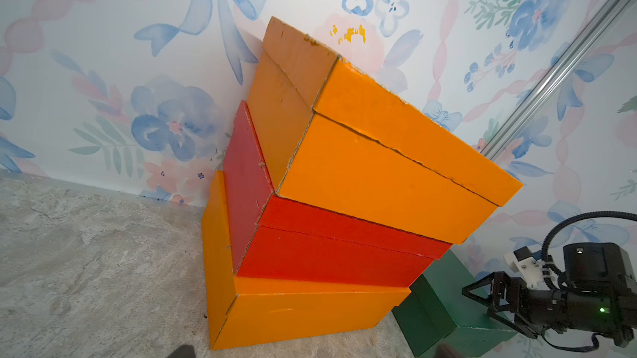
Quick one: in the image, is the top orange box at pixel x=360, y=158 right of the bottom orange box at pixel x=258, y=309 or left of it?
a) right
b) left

a

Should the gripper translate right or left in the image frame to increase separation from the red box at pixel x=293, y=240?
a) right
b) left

a

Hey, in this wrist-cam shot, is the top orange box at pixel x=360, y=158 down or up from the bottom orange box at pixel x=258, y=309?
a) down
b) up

b

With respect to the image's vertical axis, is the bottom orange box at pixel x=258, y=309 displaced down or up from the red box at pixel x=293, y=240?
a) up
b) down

b

